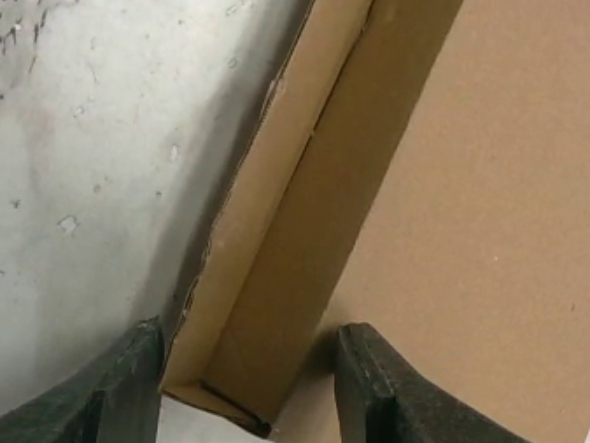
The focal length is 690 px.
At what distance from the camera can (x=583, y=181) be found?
0.195 metres

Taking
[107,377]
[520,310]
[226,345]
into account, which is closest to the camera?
[107,377]

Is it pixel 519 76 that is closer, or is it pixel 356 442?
pixel 356 442

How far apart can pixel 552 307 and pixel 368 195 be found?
8.0 cm

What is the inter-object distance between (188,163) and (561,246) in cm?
10.7

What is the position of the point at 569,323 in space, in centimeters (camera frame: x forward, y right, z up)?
(20.4, 8.1, -3.0)

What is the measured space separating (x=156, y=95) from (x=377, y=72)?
0.166 feet

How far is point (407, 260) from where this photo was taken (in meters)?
0.157

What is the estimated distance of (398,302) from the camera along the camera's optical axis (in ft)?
0.518

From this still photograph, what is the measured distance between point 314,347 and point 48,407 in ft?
0.210

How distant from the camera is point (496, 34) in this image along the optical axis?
16.2 cm

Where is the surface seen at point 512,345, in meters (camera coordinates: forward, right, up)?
(0.188, 0.059, -0.034)

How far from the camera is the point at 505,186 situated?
0.173 m

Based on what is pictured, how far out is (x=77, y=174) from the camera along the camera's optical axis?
0.142 metres

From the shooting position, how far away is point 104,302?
149mm

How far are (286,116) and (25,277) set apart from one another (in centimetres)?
6.7

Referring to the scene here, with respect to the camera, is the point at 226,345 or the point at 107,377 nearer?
the point at 107,377

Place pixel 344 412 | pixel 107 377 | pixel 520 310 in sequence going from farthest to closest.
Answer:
pixel 520 310 → pixel 344 412 → pixel 107 377

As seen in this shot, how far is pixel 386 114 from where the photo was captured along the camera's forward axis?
0.155m

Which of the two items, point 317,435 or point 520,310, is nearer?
point 317,435

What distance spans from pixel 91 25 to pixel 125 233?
0.044 meters

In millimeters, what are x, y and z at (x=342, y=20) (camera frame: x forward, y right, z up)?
(164, 11, 47)

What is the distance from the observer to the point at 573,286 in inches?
7.91
